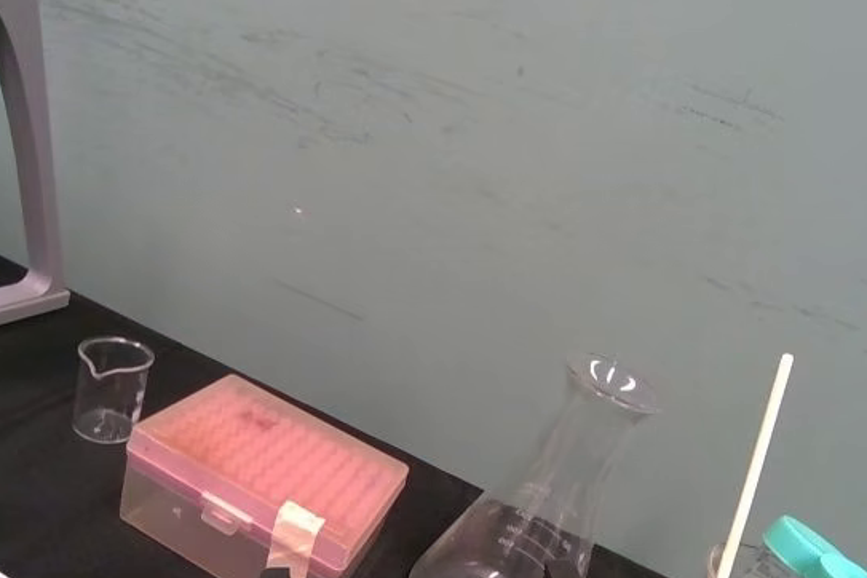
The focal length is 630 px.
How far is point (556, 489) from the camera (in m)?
0.26
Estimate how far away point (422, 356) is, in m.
0.70
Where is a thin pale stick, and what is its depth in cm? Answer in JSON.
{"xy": [744, 498], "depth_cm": 28.1}
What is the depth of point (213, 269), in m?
0.75
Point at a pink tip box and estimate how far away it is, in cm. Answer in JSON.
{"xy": [265, 487], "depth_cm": 28.0}
